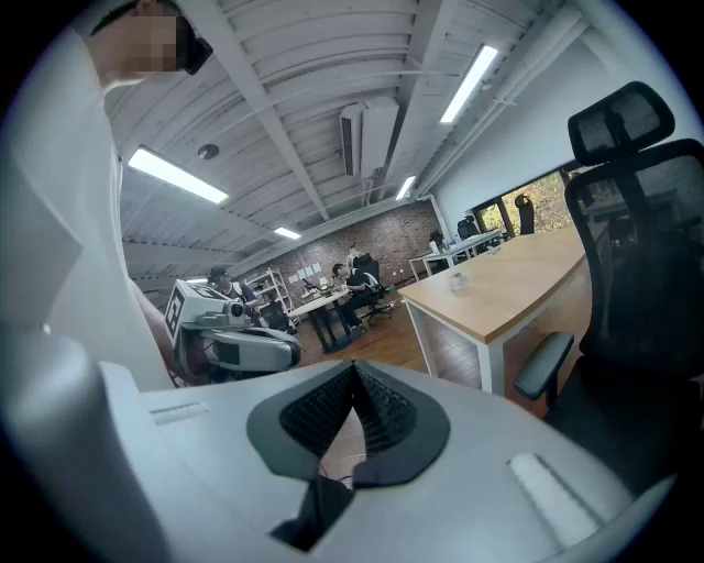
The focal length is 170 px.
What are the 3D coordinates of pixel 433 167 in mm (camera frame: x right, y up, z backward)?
(1935, 2752, -3405)

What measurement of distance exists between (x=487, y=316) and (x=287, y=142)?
225.5 centimetres

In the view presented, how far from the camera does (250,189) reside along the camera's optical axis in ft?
7.78

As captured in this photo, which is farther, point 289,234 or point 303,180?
point 289,234

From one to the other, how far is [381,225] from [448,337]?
3.88m

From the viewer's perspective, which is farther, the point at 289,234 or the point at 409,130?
the point at 289,234

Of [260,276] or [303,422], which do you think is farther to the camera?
[260,276]

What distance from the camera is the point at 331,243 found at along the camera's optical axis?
185.28 inches

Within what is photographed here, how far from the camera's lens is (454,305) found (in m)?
0.52

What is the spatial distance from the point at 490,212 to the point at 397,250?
2616mm

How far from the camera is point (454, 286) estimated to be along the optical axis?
0.64 m

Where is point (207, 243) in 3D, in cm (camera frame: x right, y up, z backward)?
(-361.8, 90.0, -327.2)

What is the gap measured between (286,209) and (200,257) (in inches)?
99.42

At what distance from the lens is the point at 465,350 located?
47.44 inches

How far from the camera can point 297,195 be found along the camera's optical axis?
10.500 feet

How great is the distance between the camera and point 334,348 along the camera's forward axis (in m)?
2.25

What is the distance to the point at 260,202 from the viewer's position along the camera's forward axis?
2867 millimetres

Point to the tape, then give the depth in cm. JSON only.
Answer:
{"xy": [457, 282], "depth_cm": 62.7}
